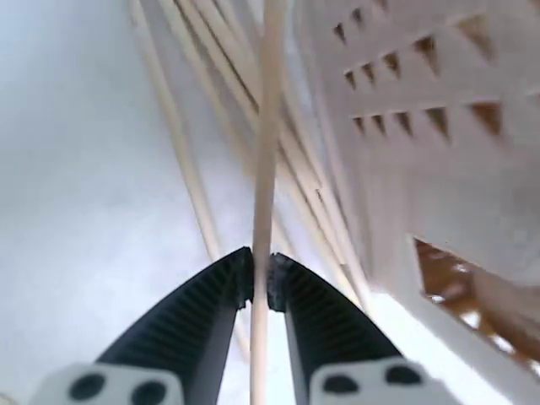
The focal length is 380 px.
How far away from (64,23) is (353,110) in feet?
0.367

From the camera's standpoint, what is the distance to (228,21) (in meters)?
0.150

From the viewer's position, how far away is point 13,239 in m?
0.155

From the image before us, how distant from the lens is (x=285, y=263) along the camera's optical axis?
130 millimetres

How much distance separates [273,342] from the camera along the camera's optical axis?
0.577ft

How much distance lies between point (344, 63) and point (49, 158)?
0.119 meters

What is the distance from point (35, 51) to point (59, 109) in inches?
0.86

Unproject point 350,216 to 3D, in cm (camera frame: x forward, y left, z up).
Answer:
(17.0, -3.2, -0.6)

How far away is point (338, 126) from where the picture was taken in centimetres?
15.2

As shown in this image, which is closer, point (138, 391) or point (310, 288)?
point (138, 391)

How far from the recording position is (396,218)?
0.130m

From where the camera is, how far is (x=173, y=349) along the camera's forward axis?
3.54 inches

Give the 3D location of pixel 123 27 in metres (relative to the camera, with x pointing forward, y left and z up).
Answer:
(0.145, 0.059, 0.067)

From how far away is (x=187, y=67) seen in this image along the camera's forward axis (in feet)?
0.502

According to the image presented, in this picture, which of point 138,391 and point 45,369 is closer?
point 138,391

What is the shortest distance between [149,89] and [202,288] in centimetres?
8.6
